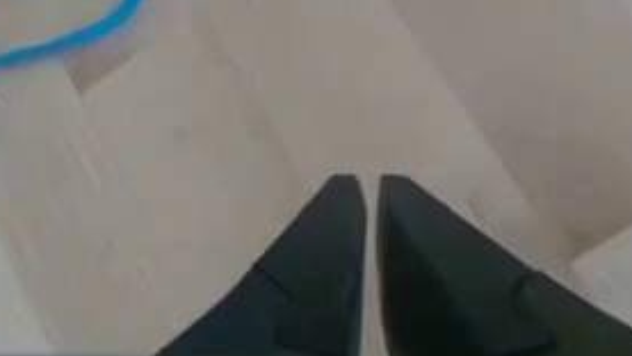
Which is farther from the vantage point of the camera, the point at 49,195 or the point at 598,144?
the point at 49,195

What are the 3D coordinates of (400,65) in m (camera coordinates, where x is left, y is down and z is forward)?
(-0.023, -0.031, 0.199)

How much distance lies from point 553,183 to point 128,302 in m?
0.122

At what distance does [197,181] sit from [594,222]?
4.19 inches

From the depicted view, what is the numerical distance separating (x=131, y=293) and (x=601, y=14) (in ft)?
0.490

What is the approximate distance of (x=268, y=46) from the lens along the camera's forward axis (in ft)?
0.684

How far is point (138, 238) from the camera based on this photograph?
218mm

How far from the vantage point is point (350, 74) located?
202mm

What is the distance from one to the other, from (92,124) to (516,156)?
0.124 m

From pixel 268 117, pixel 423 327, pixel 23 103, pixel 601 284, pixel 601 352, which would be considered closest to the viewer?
pixel 601 352

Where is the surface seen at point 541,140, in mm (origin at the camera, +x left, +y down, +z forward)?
(-57, -10, 189)

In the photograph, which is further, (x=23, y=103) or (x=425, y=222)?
(x=23, y=103)

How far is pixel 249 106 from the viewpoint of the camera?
0.209m

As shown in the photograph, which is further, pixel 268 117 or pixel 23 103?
pixel 23 103

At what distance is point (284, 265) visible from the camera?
77 mm

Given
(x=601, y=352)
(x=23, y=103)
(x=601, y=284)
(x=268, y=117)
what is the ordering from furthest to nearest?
(x=23, y=103), (x=268, y=117), (x=601, y=284), (x=601, y=352)

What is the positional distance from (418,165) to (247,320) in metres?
0.136

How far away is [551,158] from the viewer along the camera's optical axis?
0.618 feet

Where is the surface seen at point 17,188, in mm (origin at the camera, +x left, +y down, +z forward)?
(93, 3, 229)

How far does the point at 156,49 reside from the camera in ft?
0.714

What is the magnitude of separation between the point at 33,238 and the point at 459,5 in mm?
144

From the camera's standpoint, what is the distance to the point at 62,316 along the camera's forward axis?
223mm

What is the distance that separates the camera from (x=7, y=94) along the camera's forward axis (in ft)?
0.756
